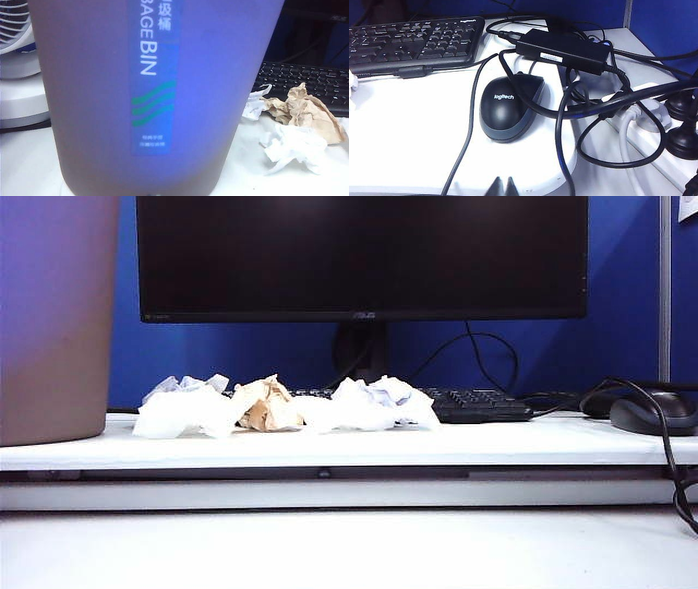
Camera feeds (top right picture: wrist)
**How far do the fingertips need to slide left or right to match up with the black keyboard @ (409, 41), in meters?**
0.192 meters left, approximately.

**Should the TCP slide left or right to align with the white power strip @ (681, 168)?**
Right, I think.

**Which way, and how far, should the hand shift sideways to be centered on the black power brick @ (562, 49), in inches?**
2.0 inches right to line up with the black power brick @ (562, 49).

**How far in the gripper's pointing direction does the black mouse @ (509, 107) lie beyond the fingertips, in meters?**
Approx. 0.131 meters.

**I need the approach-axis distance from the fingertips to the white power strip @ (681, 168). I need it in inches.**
4.2 inches.

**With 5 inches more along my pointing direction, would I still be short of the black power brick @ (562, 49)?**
yes

